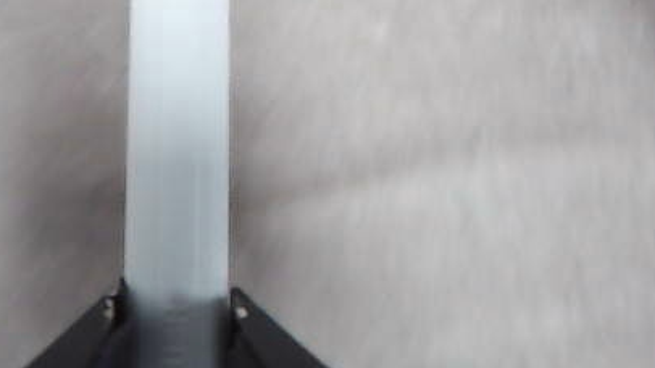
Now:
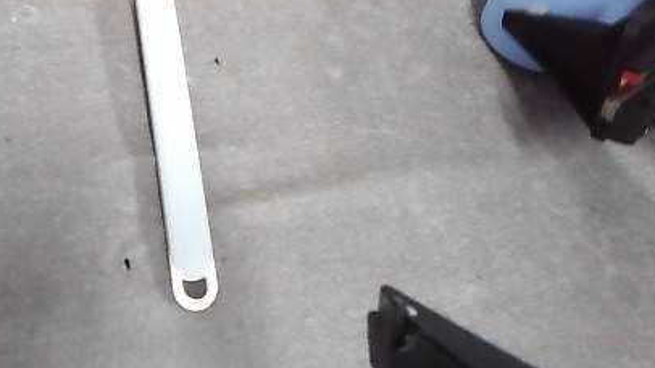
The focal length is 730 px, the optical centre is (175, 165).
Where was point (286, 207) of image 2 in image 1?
[314, 217]
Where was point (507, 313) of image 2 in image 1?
[605, 345]
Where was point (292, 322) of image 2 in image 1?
hidden
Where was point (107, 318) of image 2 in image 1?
out of view
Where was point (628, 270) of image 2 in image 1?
out of view
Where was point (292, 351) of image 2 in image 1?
out of view
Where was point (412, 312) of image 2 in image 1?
on the gripper
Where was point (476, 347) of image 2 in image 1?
on the gripper
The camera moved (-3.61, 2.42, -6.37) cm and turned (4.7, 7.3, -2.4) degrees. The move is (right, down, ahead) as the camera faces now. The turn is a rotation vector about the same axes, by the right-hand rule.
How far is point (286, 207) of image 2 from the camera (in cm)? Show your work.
In image 1: (314, 217)
Lens distortion: small
Corrected for the turn = (314, 217) rotated by (-4.7, -7.3, 2.4) degrees = (217, 280)
Parallax in y = 280 - 207 = 73 px
Pixels from centre = 280 - 165 = 115 px
Depth = (focal length × move down - pixels from centre × move ahead) / parallax = (730 × 2.42 - 115 × (-6.37)) / 73 = (1766.6 - (-732.55)) / 73 = 2499.15 / 73 = 34.2 cm
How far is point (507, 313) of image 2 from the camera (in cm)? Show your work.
In image 1: (605, 345)
Lens distortion: small
Corrected for the turn = (605, 345) rotated by (-4.7, -7.3, 2.4) degrees = (488, 412)
Parallax in y = 412 - 313 = 99 px
Pixels from centre = 412 - 165 = 247 px
Depth = (focal length × move down - pixels from centre × move ahead) / parallax = (730 × 2.42 - 247 × (-6.37)) / 99 = (1766.6 - (-1573.39)) / 99 = 3339.99 / 99 = 33.7 cm
